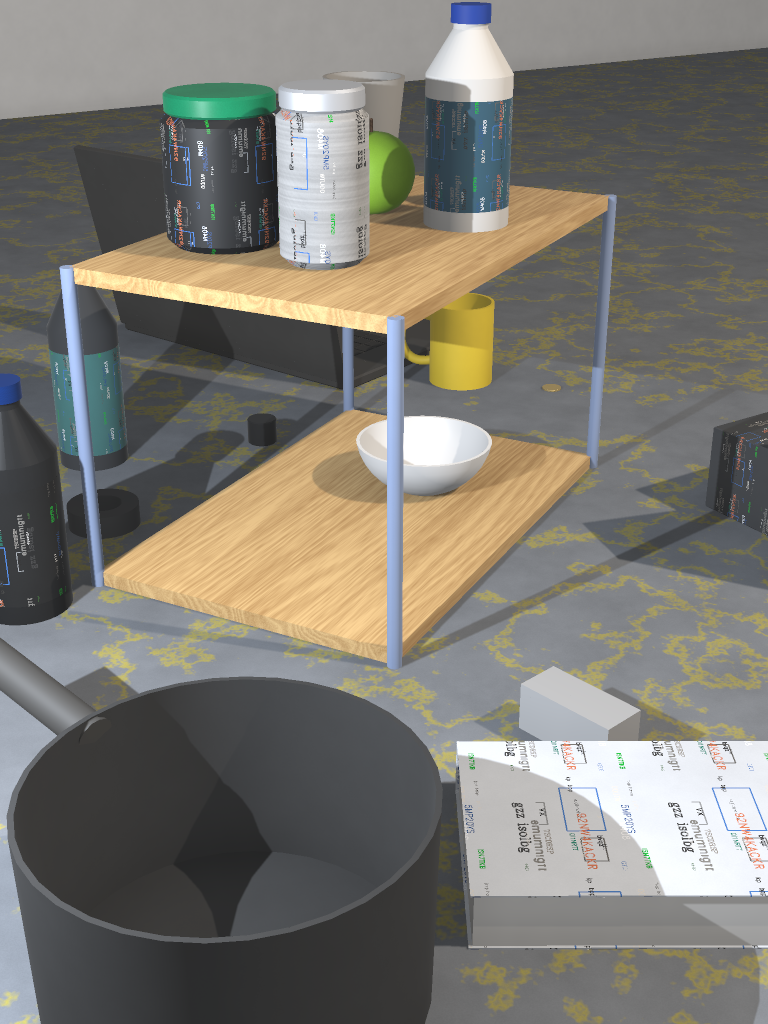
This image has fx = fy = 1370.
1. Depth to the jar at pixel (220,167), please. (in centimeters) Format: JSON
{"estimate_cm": 95.7}
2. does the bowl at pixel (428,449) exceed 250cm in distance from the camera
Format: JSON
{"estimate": false}
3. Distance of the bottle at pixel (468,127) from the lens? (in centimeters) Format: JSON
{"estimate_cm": 101.7}
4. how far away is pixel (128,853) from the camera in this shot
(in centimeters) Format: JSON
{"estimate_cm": 73.6}
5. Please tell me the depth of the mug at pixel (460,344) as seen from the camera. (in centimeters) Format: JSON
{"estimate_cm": 144.2}
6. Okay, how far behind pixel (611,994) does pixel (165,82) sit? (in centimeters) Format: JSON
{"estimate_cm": 258.5}
